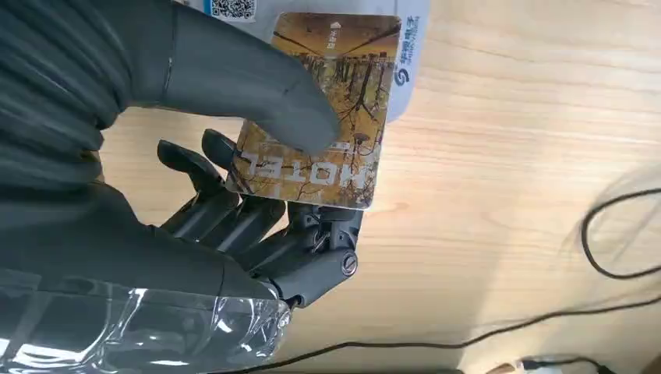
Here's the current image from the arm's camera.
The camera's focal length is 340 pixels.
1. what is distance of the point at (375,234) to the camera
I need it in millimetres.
Around 306 millimeters.
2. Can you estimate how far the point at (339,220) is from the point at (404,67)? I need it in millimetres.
149 millimeters
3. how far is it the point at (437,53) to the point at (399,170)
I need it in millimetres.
Best guess: 92 millimeters.
